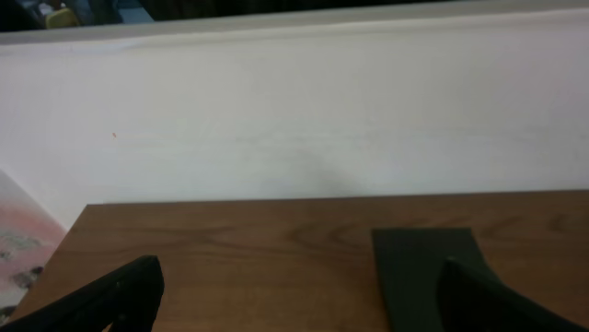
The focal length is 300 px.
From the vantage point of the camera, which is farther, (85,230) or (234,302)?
(85,230)

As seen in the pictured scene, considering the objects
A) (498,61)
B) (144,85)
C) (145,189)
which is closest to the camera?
(498,61)

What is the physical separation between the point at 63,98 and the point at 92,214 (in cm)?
28.1

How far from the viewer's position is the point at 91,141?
671 mm

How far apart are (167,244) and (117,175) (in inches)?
9.28

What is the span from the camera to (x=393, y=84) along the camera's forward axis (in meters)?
0.55

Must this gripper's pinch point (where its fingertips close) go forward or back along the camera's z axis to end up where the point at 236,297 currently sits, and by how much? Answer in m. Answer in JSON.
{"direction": "forward", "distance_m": 0.449}

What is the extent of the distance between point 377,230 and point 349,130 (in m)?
0.22

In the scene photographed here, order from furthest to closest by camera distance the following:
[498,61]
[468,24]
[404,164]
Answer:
[404,164] > [498,61] > [468,24]

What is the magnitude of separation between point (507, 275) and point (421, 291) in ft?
0.56

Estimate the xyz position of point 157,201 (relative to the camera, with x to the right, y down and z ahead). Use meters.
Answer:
(-0.356, 0.090, 0.765)

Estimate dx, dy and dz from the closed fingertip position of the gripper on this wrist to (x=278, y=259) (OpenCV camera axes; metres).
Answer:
(-0.035, 0.151, 0.499)

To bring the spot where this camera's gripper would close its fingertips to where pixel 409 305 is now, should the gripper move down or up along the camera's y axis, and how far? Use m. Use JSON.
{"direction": "down", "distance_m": 0.198}

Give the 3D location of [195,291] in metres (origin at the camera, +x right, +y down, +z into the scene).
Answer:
(-0.190, 0.235, 0.559)

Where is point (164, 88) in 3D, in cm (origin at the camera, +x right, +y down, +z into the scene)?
(-25.9, -15.3, 58.2)

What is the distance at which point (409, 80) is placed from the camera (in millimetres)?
545

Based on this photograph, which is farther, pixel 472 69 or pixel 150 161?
pixel 150 161

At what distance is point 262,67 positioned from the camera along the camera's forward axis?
0.55 meters

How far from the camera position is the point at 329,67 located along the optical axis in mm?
539

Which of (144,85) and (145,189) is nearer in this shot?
(144,85)

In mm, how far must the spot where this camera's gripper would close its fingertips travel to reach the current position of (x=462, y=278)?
49

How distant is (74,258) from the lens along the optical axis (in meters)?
0.63

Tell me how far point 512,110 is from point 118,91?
0.77 metres

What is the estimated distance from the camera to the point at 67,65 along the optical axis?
56.3 cm

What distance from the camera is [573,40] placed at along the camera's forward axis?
0.49 m

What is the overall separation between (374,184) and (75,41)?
663 mm

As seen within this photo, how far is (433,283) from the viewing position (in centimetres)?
52.3
